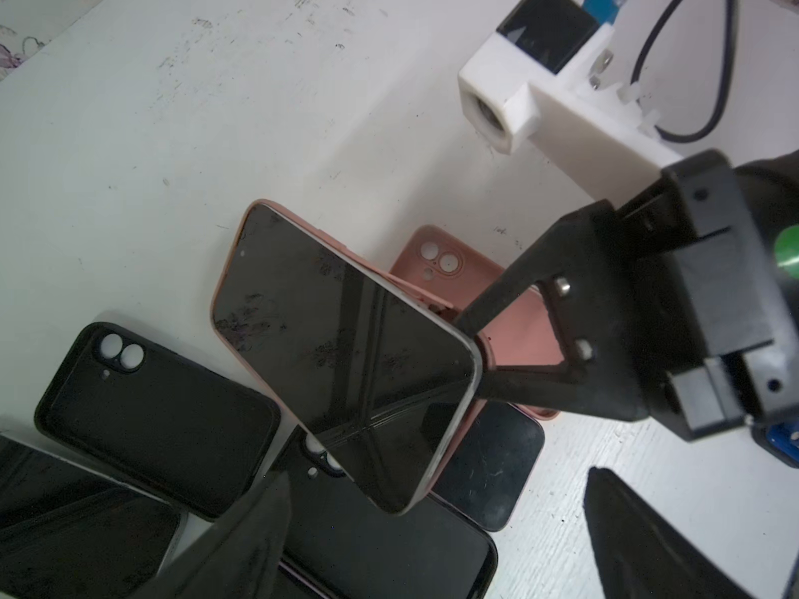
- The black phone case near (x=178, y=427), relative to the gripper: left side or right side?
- left
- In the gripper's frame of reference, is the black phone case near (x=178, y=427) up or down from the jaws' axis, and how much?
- 8.7 cm down
